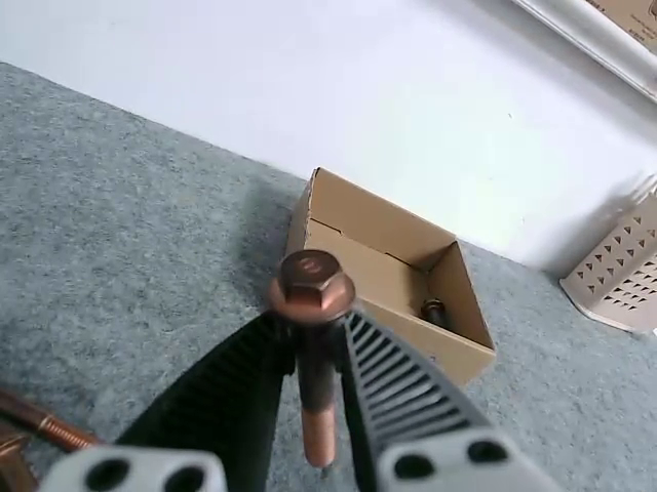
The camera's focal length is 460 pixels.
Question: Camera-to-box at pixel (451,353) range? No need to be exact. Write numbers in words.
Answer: Thirteen inches.

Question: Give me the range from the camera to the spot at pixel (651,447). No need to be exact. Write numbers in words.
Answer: Seventeen inches.

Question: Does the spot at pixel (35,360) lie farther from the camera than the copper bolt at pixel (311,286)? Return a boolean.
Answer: True

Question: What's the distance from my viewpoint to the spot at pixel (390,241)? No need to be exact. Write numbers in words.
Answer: Eighteen inches.

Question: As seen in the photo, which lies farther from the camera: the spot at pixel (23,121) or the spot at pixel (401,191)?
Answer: The spot at pixel (401,191).

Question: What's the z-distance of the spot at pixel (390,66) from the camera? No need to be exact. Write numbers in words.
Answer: Eighteen inches.

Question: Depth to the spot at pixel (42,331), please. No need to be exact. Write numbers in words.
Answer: Nine inches.

